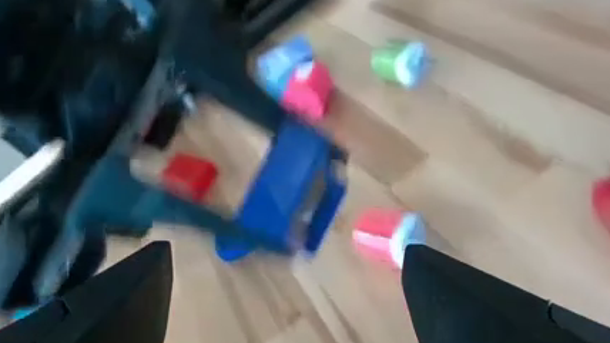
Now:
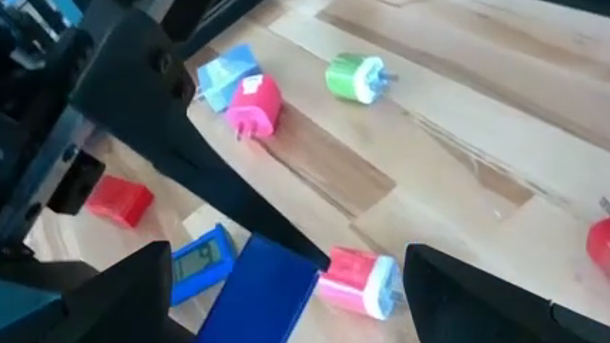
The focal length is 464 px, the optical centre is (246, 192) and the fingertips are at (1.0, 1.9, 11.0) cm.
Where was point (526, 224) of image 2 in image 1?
[543, 189]
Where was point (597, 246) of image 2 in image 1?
[604, 207]
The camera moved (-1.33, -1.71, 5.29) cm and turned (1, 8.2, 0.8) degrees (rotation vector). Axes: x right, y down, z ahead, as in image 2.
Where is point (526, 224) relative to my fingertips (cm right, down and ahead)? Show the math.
Same point in image 1: (543, 189)
Lens distortion: small
With the camera's turn undone = (543, 189) rotated by (-1, -8.2, -0.8) degrees = (457, 194)
Disparity in x = 457 − 526 = -69 px
Pixels from centre = 457 − 246 = 211 px
Depth = (focal length × move right − pixels from centre × move ahead) / disparity = (464 × (-1.33) − 211 × 5.29) / (-69) = (-617.12 − 1116.19) / (-69) = -1733.31 / (-69) = 25.1 cm
Right of the camera ≈ 15.3 cm
Down from the camera ≈ 1.7 cm
Offset = (right, down, depth) − fingertips = (15.3, 1.7, 25.1) − (1.0, 1.9, 11.0) = (14.3, -0.2, 14.1) cm
If I closed now, would that point be between the fingertips? no
